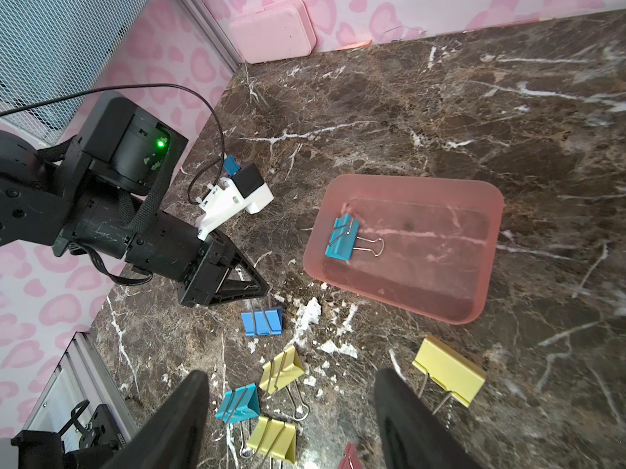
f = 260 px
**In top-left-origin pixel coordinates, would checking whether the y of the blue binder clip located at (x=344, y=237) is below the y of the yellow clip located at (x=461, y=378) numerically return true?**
Yes

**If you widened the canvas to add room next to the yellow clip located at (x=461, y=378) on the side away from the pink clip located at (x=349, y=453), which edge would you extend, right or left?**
Right

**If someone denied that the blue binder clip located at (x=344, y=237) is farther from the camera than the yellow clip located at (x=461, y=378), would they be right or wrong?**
Wrong

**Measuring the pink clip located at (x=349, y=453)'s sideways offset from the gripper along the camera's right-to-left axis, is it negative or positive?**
Negative

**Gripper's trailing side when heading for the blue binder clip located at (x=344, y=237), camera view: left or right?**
Left

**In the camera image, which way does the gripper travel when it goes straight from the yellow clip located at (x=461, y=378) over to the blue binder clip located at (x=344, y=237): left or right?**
Left

